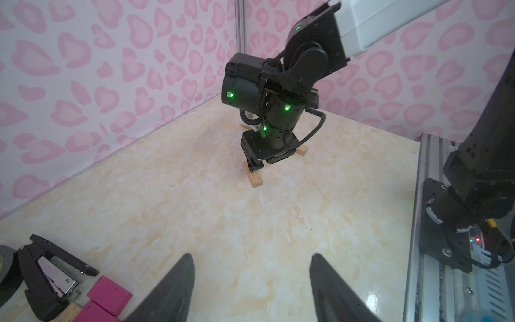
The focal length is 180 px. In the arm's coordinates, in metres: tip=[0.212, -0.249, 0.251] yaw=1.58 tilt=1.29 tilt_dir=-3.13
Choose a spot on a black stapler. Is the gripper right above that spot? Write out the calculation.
Black stapler: at (47, 278)
Going straight down, the gripper lands: below the picture
Error right in the picture ≈ -0.329 m
Error up in the picture ≈ 0.053 m
Picture right, in the arm's axes = (cos(yaw), sin(yaw)) = (cos(1.58), sin(1.58)) = (-0.009, 1.000)
Picture up, in the arm's axes = (-sin(yaw), cos(yaw)) = (-1.000, -0.009)
Move = error right · picture right + error up · picture up = -0.329 · (-0.009, 1.000) + 0.053 · (-1.000, -0.009) = (-0.050, -0.329) m
New position = tip + move = (0.212, -0.249) + (-0.050, -0.329) = (0.162, -0.578) m
Length of the move = √((-0.050)² + (-0.329)²) = 0.333 m
Lined up (within 0.02 m)? 0.333 ≥ 0.02, so no
